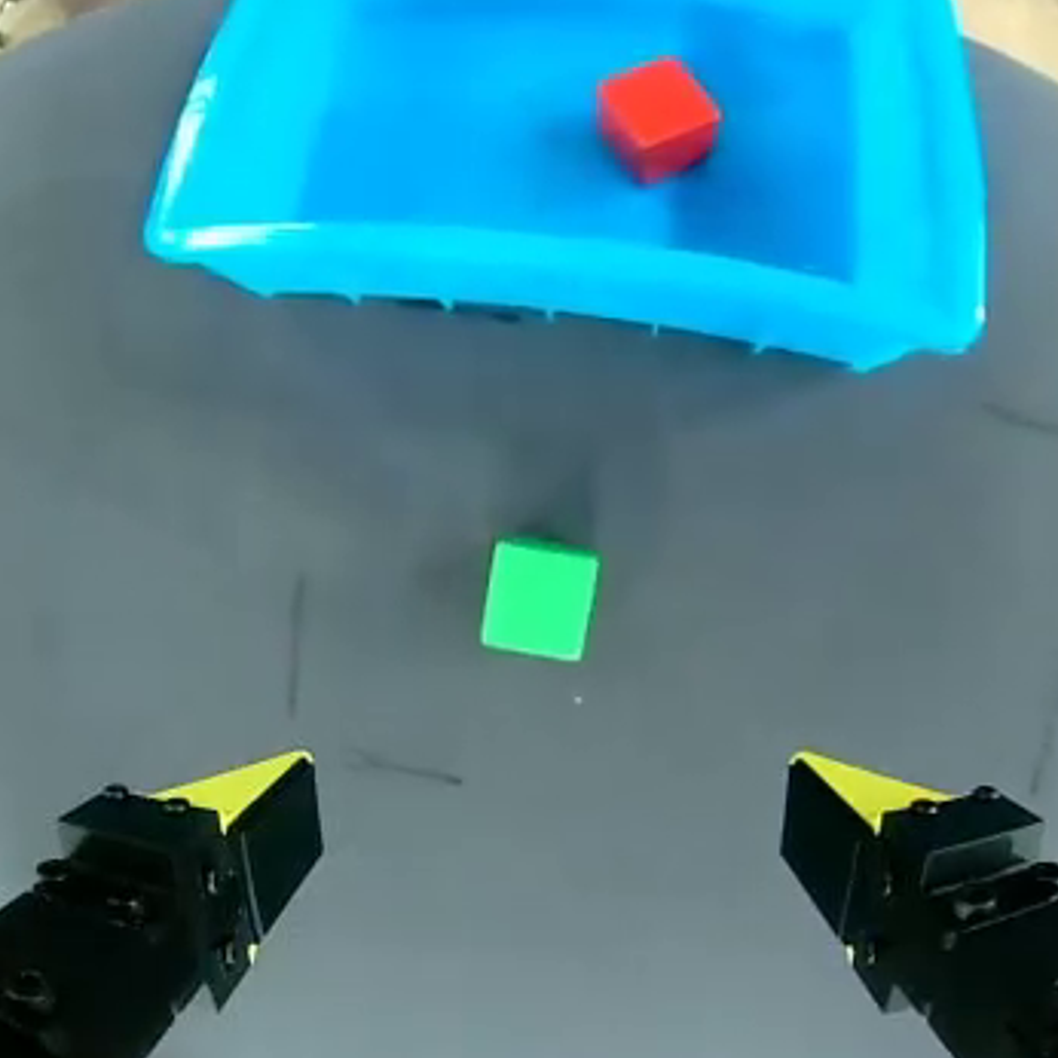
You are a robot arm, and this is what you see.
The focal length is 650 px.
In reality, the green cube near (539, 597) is 3.2 cm wide.
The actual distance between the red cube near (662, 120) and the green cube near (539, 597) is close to 15.0 cm.
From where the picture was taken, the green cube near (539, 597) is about 18.3 cm away.
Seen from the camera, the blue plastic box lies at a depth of 19.6 cm.
